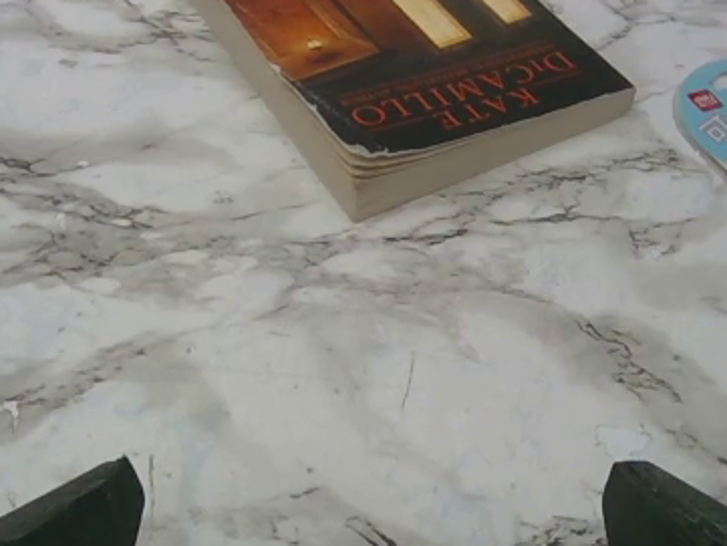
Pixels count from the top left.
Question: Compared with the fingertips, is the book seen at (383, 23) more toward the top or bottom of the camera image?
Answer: top

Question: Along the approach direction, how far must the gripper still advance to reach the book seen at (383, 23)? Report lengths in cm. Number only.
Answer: 23.7

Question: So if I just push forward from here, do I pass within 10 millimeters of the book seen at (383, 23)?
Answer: no

